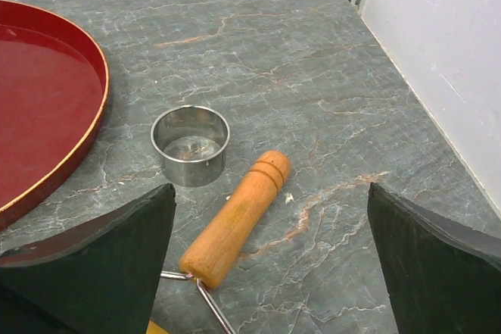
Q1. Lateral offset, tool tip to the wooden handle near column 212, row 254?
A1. 1.4 in to the left.

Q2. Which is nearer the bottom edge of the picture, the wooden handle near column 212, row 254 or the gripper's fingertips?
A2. The wooden handle near column 212, row 254.

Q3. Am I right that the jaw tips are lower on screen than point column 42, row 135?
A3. Yes.

